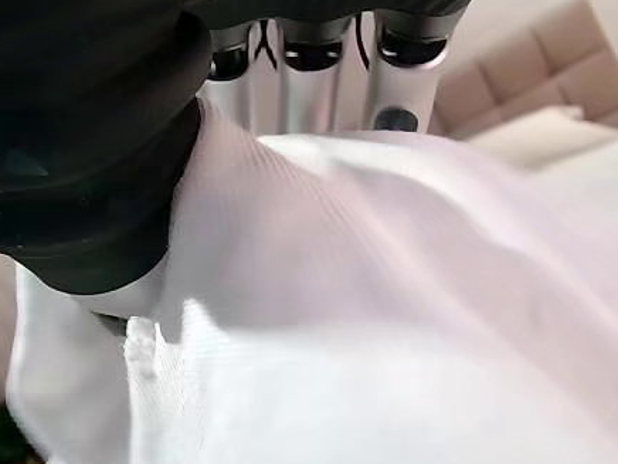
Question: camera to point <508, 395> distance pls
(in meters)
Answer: 0.087 m

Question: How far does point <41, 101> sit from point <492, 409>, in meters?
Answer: 0.088 m

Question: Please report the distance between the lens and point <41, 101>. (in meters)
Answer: 0.058 m

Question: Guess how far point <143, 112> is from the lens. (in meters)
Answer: 0.068 m

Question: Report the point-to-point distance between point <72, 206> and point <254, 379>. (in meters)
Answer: 0.045 m

